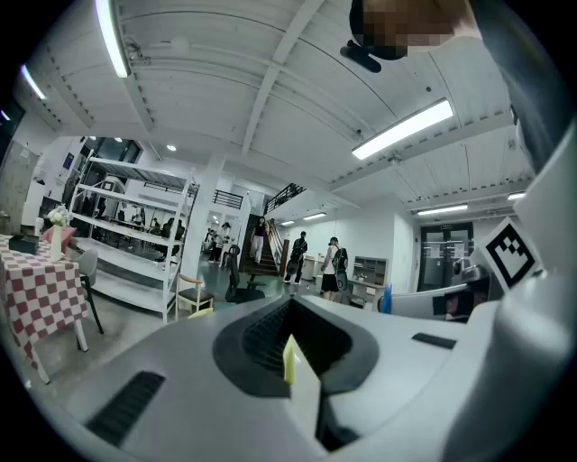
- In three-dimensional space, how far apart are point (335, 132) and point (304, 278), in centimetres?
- 418.3 centimetres.
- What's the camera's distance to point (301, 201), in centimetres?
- 430.9 centimetres.
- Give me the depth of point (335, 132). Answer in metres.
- 1.581 metres.
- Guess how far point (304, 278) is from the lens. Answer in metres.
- 4.482 metres.
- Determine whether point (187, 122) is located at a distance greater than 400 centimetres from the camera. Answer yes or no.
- No.
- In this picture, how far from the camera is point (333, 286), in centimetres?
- 271.3 centimetres.
